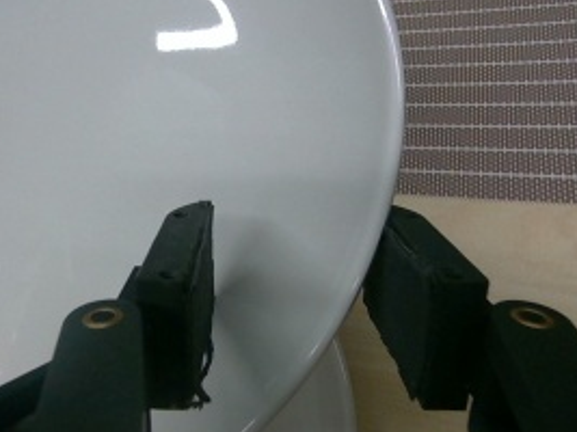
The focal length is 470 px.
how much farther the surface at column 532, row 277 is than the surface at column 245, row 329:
9.7 centimetres
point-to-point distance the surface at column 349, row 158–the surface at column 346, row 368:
11.3 centimetres
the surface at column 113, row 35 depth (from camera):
14.6 centimetres
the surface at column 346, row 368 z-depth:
18.1 centimetres
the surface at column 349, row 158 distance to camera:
9.2 centimetres
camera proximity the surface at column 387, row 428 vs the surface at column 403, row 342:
the surface at column 403, row 342
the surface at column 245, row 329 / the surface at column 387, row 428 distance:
10.8 centimetres
